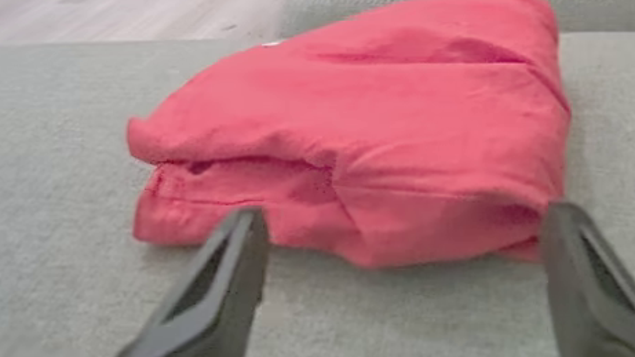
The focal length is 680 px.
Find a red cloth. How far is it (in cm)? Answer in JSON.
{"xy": [378, 128], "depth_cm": 22.1}
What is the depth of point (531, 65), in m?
0.266
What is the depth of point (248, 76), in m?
0.270
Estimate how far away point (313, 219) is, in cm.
21.7
